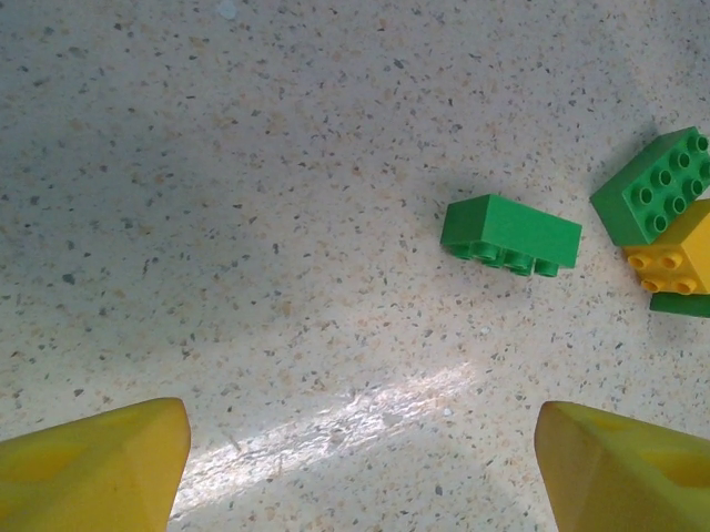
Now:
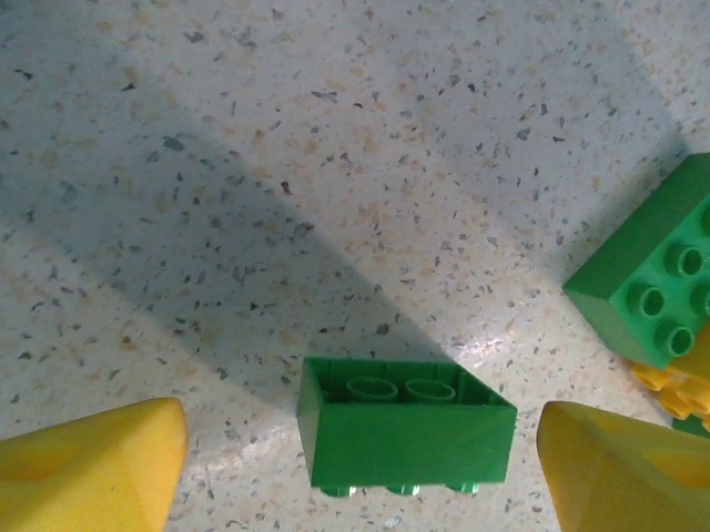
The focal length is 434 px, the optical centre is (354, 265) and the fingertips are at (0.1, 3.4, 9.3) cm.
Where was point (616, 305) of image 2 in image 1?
[625, 197]
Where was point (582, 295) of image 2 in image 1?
[603, 198]
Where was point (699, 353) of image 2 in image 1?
[670, 232]
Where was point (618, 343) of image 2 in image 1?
[620, 233]
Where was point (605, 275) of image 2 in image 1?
[616, 187]
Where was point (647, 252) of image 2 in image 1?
[641, 172]
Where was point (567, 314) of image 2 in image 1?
[591, 215]
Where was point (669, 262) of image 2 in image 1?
[653, 177]
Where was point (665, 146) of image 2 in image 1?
[646, 128]
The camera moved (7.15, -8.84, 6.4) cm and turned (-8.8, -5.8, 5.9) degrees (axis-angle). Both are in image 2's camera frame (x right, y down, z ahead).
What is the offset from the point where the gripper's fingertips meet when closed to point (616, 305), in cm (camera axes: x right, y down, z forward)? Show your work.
In image 1: (625, 197)
Lens distortion: small
Without the rotation = (625, 197) rotated by (8.8, 5.8, -5.9) degrees = (691, 85)
Parallax in y = 85 - 305 = -220 px
Pixels from centre = 85 - 265 = -180 px
Depth = (focal length × move down - pixels from centre × move ahead) / parallax = (434 × (-8.84) - (-180) × 6.4) / (-220) = (-3836.56 - (-1152)) / (-220) = -2684.56 / (-220) = 12.2 cm
Right of the camera = (x - centre x) × depth / focal length = (616 - 354) × 12.2 / 434 = 7.4 cm
Down from the camera = (y - centre y) × depth / focal length = (305 - 265) × 12.2 / 434 = 1.1 cm
From the fingertips = (right, down, depth) - fingertips = (7.4, 1.1, 12.2) - (0.1, 3.4, 9.3) = (7.3, -2.3, 2.9) cm
Between the fingers? no
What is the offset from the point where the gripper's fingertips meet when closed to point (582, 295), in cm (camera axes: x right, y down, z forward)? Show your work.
In image 1: (603, 198)
Lens distortion: small
Without the rotation = (603, 198) rotated by (8.8, 5.8, -5.9) degrees = (665, 89)
Parallax in y = 89 - 295 = -206 px
Pixels from centre = 89 - 265 = -176 px
Depth = (focal length × move down - pixels from centre × move ahead) / parallax = (434 × (-8.84) - (-176) × 6.4) / (-206) = (-3836.56 - (-1126.4)) / (-206) = -2710.16 / (-206) = 13.2 cm
Right of the camera = (x - centre x) × depth / focal length = (582 - 354) × 13.2 / 434 = 6.9 cm
Down from the camera = (y - centre y) × depth / focal length = (295 - 265) × 13.2 / 434 = 0.9 cm
From the fingertips = (right, down, depth) - fingertips = (6.9, 0.9, 13.2) - (0.1, 3.4, 9.3) = (6.8, -2.5, 3.9) cm
Between the fingers? no
